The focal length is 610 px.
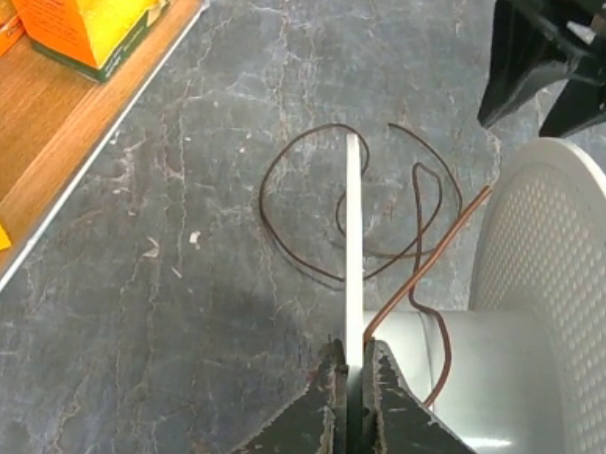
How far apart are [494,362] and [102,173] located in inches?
10.39

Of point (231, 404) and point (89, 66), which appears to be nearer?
point (231, 404)

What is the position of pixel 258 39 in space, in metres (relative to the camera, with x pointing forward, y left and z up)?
(0.420, 0.028, 0.123)

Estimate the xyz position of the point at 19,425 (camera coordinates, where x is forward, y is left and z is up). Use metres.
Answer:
(0.317, 0.143, -0.101)

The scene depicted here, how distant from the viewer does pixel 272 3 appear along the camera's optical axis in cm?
43.2

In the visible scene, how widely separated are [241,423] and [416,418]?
258 mm

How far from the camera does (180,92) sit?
39.7 cm

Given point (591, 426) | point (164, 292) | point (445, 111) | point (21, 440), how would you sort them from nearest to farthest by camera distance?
point (591, 426), point (21, 440), point (164, 292), point (445, 111)

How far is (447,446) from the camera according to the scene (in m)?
0.082

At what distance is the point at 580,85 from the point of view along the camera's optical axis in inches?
14.05

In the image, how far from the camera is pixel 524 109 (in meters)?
0.440

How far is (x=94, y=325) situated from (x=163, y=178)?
9.4cm

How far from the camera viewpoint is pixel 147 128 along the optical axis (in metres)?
0.385

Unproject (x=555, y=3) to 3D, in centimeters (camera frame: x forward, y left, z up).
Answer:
(30.3, -12.6, 11.1)

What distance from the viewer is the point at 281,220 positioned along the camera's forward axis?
1.242 feet

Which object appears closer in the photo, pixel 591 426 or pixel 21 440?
pixel 591 426

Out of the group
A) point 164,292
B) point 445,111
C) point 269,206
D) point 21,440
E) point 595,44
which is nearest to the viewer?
point 595,44

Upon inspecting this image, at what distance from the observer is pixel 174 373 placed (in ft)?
1.108

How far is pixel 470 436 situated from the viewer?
177mm

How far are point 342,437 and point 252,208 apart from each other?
0.296 metres

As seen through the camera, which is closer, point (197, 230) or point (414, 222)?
point (197, 230)

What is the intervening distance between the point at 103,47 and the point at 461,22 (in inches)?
9.99

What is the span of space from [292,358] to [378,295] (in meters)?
0.066
